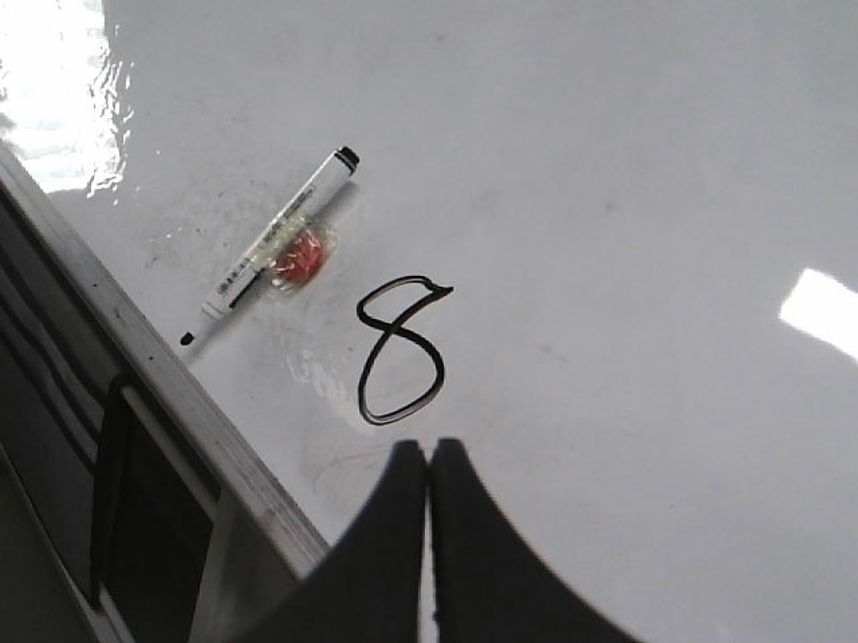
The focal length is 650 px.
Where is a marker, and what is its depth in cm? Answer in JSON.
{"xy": [331, 174], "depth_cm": 38.5}
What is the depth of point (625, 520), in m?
0.259
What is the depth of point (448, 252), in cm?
34.0
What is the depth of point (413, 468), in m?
0.099
